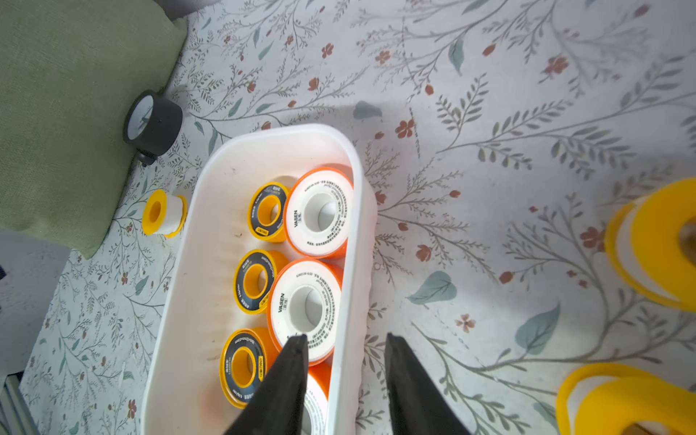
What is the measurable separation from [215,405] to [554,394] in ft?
0.84

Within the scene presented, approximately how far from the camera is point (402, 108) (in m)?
0.22

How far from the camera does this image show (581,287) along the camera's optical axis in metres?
0.14

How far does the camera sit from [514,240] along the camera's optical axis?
160 millimetres

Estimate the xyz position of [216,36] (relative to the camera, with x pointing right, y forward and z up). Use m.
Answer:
(-0.214, 0.406, 0.274)

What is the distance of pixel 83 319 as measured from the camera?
39.4cm

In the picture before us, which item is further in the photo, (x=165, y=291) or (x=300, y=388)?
(x=165, y=291)

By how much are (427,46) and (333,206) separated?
16.2cm

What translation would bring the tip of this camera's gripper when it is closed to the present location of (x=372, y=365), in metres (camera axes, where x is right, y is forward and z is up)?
(0.020, 0.087, -0.056)

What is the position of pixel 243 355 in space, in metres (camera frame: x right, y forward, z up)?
(-0.089, 0.214, -0.117)

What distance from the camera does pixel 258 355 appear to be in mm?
204

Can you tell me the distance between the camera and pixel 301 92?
0.932 ft

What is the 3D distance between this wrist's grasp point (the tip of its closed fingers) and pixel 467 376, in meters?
0.11

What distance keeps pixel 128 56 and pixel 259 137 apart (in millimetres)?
357

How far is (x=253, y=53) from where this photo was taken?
34.7 centimetres

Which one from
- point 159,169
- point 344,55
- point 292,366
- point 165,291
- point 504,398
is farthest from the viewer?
point 159,169

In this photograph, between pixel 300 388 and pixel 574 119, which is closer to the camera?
pixel 300 388

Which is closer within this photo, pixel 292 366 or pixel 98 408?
pixel 292 366

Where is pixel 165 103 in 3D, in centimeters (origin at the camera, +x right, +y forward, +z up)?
(-27.8, 37.7, 15.7)

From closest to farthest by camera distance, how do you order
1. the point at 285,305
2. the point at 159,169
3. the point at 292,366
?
the point at 292,366, the point at 285,305, the point at 159,169

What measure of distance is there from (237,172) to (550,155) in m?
0.25

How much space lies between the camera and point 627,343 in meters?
0.13

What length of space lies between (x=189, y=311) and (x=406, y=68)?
28.1cm

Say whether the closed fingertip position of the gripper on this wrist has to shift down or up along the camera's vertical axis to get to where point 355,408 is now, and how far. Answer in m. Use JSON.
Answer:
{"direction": "down", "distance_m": 0.075}

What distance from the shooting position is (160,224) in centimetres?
31.2

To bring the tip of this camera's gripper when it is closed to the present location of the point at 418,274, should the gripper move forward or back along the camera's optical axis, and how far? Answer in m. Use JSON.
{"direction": "forward", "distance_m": 0.086}

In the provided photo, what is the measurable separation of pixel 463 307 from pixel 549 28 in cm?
20.1
